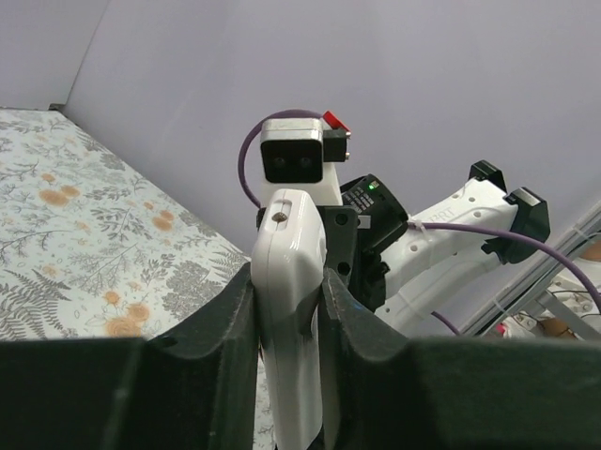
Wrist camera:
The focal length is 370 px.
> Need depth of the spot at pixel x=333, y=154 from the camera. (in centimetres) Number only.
24.8
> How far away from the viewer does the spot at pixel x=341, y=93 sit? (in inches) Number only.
28.7
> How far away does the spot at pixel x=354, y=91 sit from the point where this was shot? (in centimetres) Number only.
72.3
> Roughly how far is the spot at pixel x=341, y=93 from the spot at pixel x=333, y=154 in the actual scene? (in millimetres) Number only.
532
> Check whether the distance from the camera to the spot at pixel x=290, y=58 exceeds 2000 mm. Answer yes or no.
No
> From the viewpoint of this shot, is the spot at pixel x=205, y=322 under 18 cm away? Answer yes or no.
Yes
